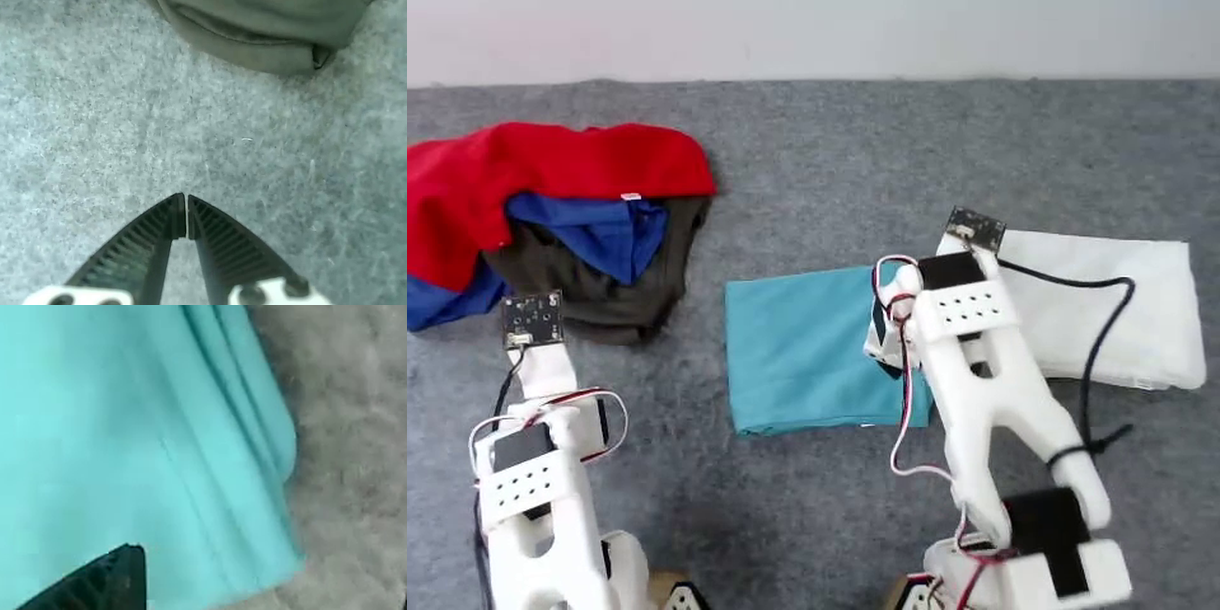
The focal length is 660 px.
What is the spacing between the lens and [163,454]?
0.574 ft

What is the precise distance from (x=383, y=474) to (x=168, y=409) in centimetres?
5.9

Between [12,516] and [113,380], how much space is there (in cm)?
5.3

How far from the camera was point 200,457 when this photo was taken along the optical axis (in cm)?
17.4

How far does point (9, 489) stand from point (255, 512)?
7.0cm

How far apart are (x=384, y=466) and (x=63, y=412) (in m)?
0.086

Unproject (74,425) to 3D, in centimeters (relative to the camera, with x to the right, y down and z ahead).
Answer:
(-3.4, -0.9, 17.4)

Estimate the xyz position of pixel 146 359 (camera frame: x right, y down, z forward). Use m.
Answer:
(-0.014, -0.025, 0.164)

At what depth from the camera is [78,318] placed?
161 millimetres

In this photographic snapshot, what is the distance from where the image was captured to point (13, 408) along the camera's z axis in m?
0.174

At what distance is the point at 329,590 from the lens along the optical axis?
19.3cm

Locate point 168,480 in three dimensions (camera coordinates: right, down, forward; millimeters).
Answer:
(-9, 6, 178)

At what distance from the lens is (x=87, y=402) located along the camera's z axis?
0.171 metres

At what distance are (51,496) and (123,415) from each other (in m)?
0.034

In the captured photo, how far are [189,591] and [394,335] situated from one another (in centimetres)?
9.0

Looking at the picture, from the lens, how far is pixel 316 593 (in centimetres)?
19.3

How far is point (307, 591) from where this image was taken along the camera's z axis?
0.634ft

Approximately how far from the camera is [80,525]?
0.615ft
